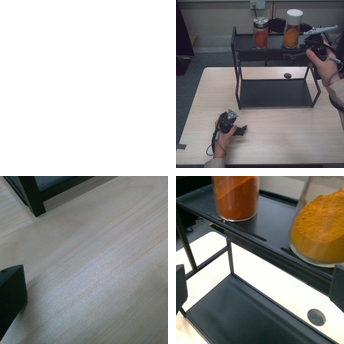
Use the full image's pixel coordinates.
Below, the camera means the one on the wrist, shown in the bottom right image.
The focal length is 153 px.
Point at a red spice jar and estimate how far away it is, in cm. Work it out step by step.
Location: (236, 197)
Endpoints: (215, 198), (257, 198)
Apparent size = 257 - 215 = 42 px
Physical size: about 5.5 cm
Depth = focal length * physical size / apparent size = 153 * 5.5 / 42 = 20.0 cm
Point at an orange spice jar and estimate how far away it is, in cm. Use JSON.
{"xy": [333, 225], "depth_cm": 11.2}
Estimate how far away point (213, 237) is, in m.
0.652
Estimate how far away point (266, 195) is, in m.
0.264
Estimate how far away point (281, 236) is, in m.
0.180
